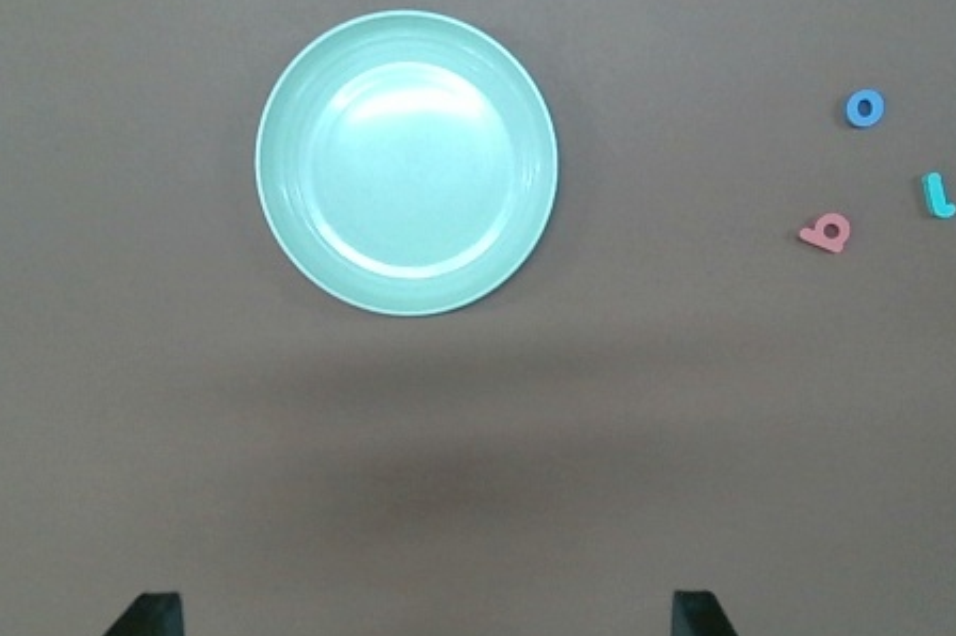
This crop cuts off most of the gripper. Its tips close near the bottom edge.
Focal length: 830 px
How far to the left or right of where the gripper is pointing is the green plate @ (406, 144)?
Left by 4.2 centimeters.
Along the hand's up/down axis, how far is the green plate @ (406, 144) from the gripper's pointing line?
Up by 13.1 centimeters.
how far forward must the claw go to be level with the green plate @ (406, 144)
Around 40.8 centimeters.
